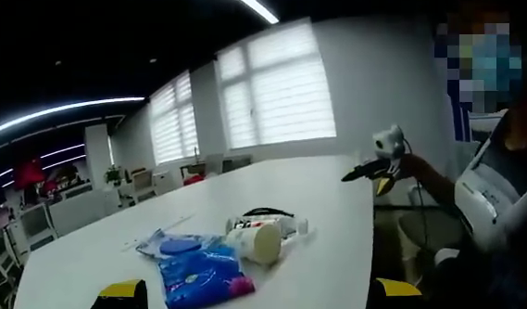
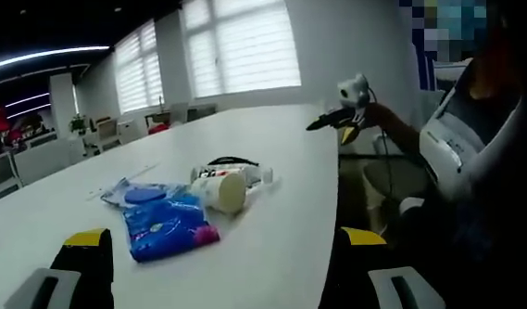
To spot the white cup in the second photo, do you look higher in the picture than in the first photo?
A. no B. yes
B
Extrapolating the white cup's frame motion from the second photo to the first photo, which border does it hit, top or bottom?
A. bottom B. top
A
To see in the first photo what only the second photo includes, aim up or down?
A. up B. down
B
